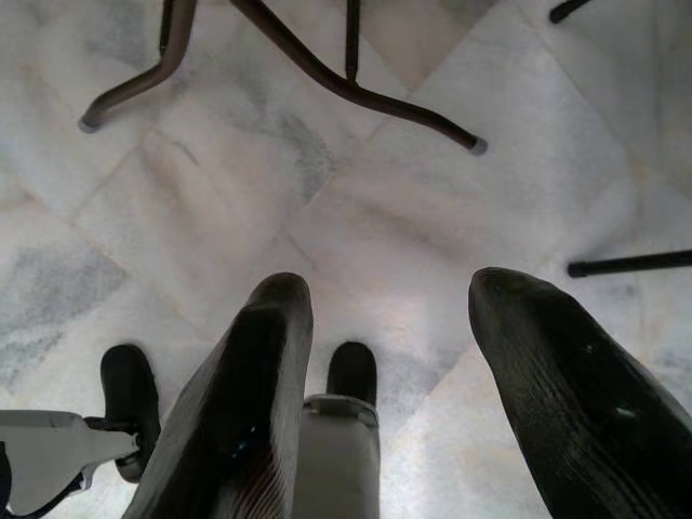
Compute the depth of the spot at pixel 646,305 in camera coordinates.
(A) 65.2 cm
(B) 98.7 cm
A
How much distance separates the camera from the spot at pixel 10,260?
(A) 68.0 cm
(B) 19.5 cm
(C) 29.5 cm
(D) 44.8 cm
A
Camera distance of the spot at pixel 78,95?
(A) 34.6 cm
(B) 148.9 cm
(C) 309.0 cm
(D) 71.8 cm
D
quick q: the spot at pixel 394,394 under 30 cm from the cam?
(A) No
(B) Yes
A
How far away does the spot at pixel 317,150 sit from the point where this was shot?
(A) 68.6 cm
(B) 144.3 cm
A
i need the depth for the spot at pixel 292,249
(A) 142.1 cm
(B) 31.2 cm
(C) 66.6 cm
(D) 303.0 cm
C
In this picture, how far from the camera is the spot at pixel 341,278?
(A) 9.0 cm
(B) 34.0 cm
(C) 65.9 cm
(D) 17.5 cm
C
